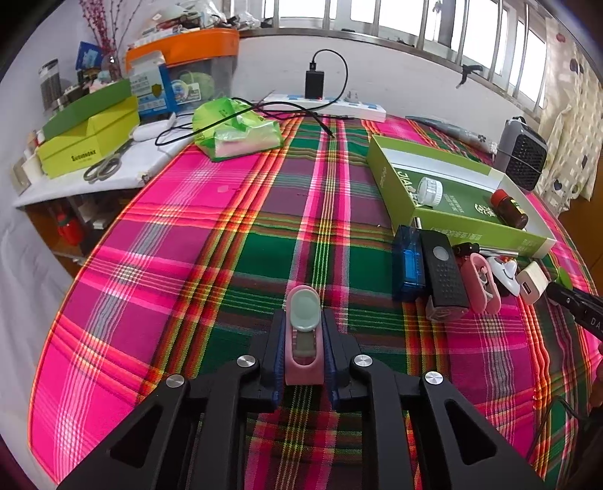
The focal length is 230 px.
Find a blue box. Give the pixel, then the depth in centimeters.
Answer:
[406,264], 13.4 centimeters

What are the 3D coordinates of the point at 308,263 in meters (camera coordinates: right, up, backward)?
(0.005, -0.004, -0.156)

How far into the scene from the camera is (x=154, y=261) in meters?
0.150

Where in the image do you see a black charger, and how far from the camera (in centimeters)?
(314,81), 37.0 centimeters

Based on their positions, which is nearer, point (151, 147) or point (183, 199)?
point (183, 199)

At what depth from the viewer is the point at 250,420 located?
0.091m

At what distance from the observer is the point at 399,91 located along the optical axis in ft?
1.667

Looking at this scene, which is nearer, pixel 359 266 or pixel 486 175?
pixel 359 266

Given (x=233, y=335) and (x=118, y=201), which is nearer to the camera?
(x=233, y=335)

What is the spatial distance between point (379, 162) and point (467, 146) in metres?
0.418

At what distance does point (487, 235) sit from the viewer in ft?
0.504

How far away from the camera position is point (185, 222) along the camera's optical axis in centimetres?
17.7

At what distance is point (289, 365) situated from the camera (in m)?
0.100

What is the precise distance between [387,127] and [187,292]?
1.457 ft

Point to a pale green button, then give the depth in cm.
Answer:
(305, 309), 11.3 cm

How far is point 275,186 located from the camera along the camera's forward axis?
214mm

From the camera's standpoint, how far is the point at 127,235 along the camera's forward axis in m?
0.166

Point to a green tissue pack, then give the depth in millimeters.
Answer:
(237, 130), 226 millimeters

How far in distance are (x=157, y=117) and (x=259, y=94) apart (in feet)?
1.106

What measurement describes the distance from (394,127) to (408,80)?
29.1 centimetres

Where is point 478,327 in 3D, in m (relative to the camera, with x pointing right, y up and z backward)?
(0.126, -0.051, -0.124)
